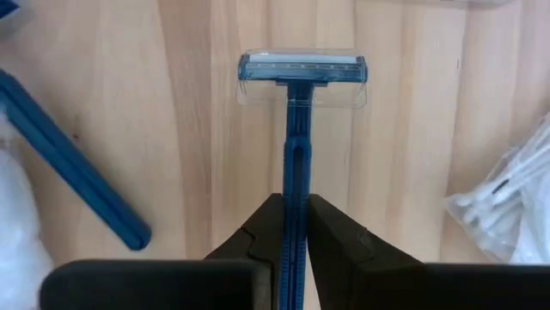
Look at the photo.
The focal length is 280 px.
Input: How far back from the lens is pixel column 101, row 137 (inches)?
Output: 4.8
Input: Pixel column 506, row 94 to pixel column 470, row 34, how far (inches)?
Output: 1.4
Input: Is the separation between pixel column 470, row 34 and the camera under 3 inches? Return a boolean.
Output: false
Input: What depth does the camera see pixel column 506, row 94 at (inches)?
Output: 5.4
